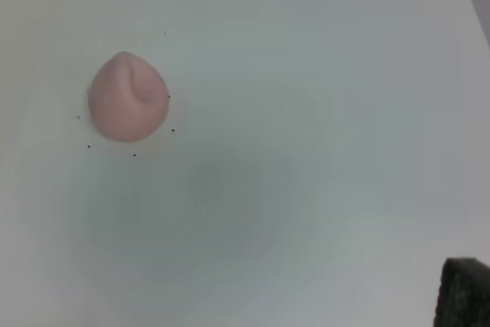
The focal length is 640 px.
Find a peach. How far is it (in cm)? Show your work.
Position in the image: (128, 97)
Opposite edges: (97, 130), (156, 71)
Size in pixels = √((156 - 97)² + (130 - 71)²) = 83 px
Physical size ≈ 6.5 cm
Distance = focal length × physical size / size in pixels = 640 × 6.5 / 83 = 50.1 cm
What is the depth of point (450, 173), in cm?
47.8
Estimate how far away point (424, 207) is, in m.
0.457
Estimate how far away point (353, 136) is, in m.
0.498
